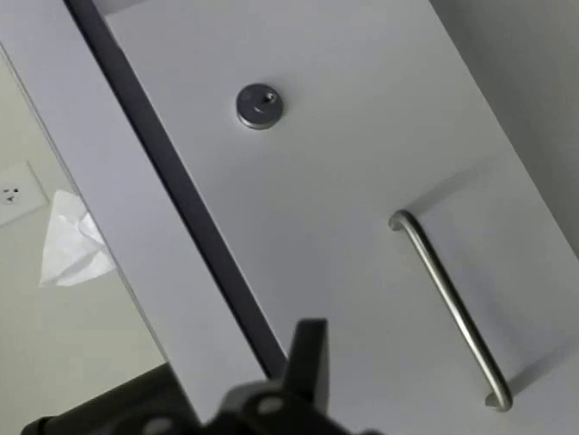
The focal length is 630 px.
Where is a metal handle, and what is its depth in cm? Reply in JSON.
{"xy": [500, 400], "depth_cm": 31.2}
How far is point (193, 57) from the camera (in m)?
0.329
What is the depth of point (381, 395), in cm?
31.7
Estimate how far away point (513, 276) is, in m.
0.334
